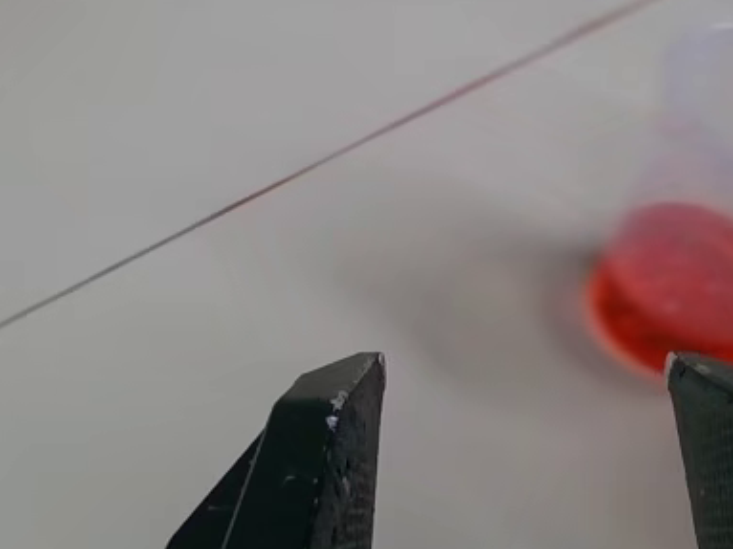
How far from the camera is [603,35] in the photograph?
374 millimetres

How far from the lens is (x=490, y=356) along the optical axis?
0.232 m

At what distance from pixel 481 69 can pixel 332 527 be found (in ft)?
0.990

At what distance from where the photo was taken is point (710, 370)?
0.275ft

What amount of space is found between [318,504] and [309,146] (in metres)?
0.240

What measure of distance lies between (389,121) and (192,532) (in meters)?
0.259

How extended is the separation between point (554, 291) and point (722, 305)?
5.6 centimetres

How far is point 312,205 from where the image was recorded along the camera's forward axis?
0.897 ft

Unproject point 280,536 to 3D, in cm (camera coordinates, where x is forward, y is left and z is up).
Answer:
(6.3, 0.7, -2.2)

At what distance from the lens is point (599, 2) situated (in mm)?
396

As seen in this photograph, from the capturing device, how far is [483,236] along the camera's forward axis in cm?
26.8

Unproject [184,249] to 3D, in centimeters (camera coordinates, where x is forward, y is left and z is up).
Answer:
(25.5, 5.8, 0.8)

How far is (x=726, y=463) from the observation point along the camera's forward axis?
0.252 feet

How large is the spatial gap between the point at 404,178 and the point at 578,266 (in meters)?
0.073

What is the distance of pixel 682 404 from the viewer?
0.092 meters

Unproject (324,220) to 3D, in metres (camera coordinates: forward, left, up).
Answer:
(0.268, 0.014, 0.018)

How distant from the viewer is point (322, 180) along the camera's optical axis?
283 millimetres
